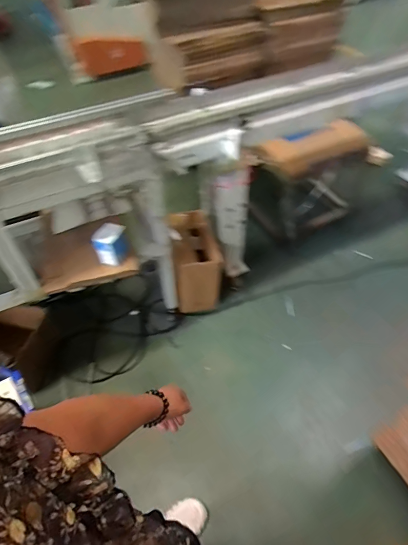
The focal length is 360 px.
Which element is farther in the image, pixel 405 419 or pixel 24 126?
pixel 405 419

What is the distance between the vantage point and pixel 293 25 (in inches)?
76.20

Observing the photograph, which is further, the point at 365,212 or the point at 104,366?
the point at 365,212

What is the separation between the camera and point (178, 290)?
5.177 ft

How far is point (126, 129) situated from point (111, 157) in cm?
13.5

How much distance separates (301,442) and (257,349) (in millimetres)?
400

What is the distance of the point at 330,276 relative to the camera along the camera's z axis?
1819 millimetres

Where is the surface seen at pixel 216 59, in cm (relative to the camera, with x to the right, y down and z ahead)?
(6.7, -120.1, 198.2)

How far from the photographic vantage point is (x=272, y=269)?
71.11 inches

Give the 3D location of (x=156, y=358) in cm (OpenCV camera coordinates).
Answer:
(-21.3, 38.0, 159.5)

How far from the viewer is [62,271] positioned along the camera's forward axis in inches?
49.86

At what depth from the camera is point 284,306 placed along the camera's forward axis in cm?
168.4

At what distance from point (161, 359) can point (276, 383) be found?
500 mm

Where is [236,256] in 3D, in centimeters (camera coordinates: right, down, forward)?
(14.8, -7.6, 167.5)

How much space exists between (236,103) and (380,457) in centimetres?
131.5

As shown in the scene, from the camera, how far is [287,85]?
132.4 cm

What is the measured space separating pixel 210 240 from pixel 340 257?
2.329 feet

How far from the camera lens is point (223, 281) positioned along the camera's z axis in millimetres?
1709

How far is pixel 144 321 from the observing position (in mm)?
1694

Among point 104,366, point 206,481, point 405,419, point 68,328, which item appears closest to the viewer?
point 405,419

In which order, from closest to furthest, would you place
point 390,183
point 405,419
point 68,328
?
point 405,419 < point 68,328 < point 390,183

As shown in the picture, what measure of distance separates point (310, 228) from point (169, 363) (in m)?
1.04

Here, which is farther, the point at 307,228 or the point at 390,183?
the point at 390,183
